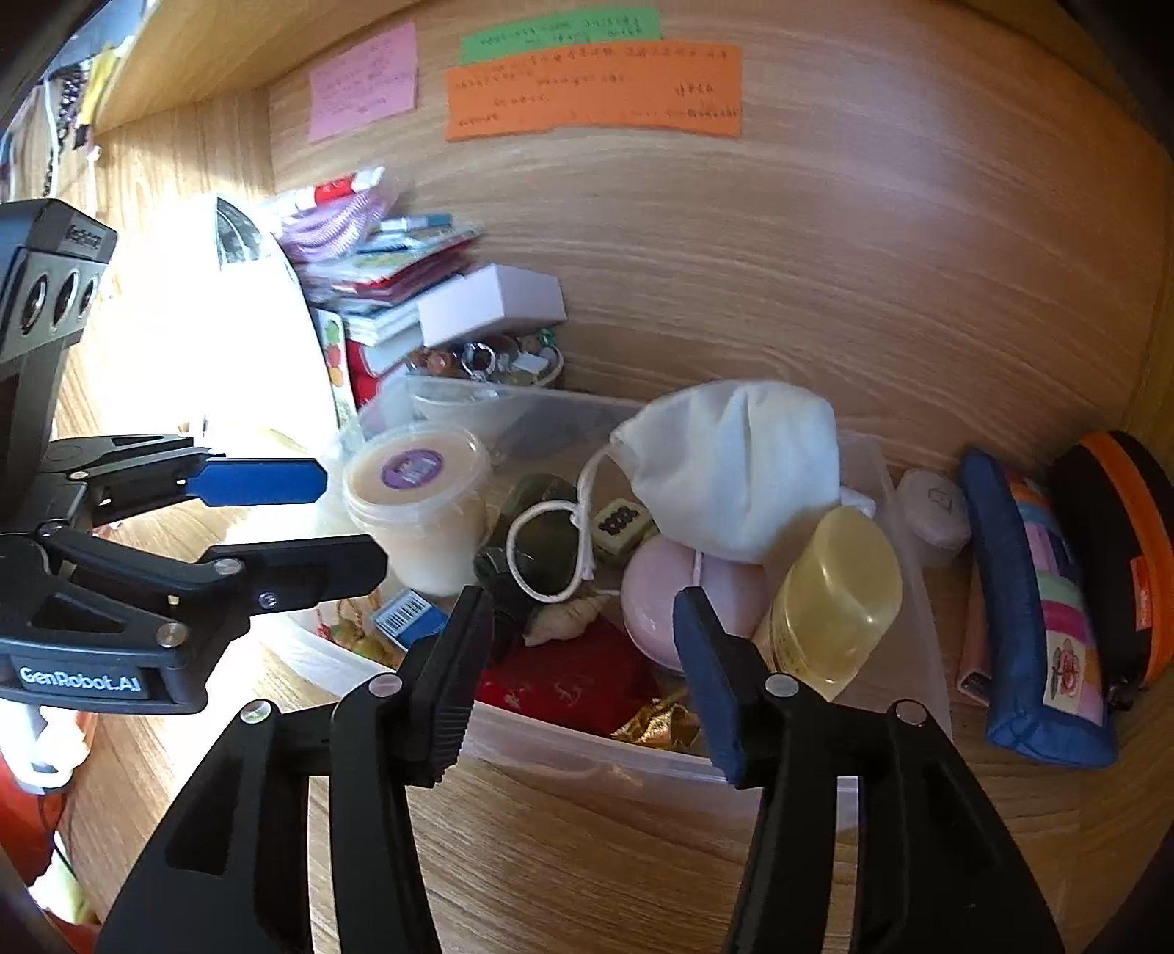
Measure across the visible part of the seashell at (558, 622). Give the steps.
Physical size ≈ 3.4 cm
Endpoints: (523, 634), (604, 609)
Size in the image = √((604 − 523)² + (634 − 609)²) = 85 px
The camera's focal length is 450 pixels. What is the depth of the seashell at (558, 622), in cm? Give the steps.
Depth = focal length × physical size ÷ size in the image = 450 × 3.4 ÷ 85 = 18.0 cm
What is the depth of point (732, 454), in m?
0.125
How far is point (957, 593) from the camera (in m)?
0.191
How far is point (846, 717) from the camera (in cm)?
6.9
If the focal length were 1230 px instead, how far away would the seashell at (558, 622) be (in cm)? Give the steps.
Depth = focal length × physical size ÷ size in the image = 1230 × 3.4 ÷ 85 = 49.2 cm
